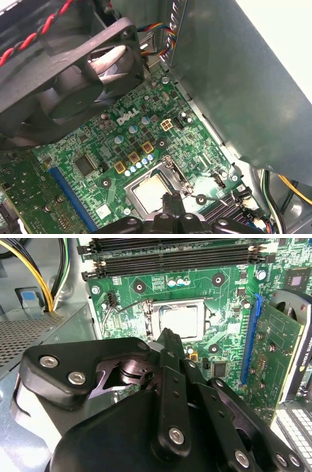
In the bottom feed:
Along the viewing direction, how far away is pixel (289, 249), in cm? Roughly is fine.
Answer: About 17 cm.
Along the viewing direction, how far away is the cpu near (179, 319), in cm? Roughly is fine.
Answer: About 20 cm.
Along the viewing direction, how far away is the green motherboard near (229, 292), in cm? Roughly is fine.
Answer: About 19 cm.
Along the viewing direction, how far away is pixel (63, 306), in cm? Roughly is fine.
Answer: About 20 cm.
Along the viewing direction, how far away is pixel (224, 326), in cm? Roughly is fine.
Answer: About 21 cm.
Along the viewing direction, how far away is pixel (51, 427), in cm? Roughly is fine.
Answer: About 6 cm.
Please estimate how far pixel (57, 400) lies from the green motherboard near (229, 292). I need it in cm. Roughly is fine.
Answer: About 18 cm.
